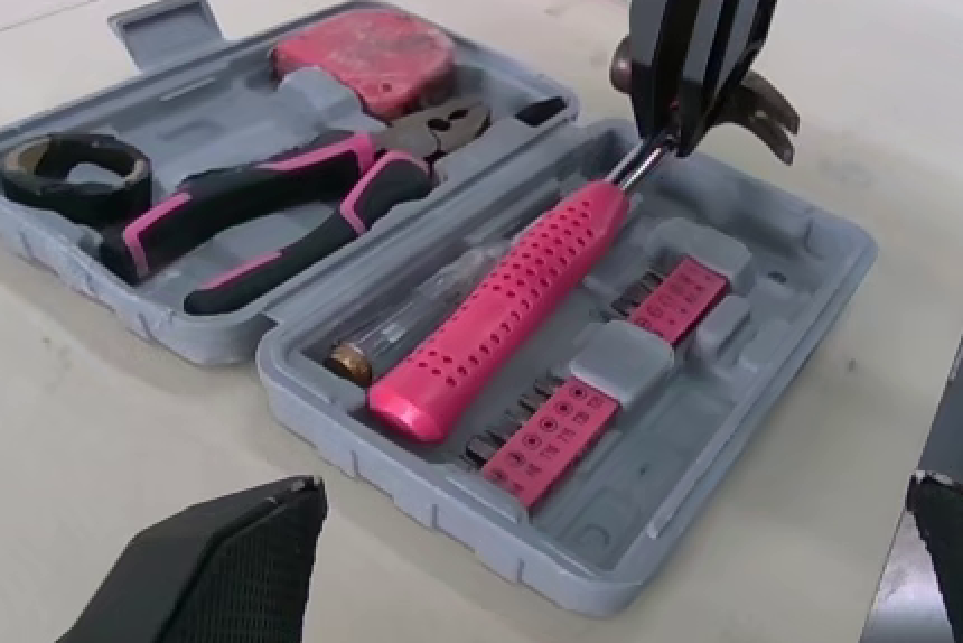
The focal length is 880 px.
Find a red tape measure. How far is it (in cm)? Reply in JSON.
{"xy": [359, 54], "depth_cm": 33.9}
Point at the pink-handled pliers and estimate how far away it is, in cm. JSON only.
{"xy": [276, 204], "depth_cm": 28.1}
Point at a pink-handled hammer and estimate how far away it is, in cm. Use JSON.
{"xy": [500, 305], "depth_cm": 24.2}
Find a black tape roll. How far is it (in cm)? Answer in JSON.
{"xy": [75, 164], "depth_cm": 27.4}
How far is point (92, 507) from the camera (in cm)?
20.6
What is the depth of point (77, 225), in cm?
25.0
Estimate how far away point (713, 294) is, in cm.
27.7
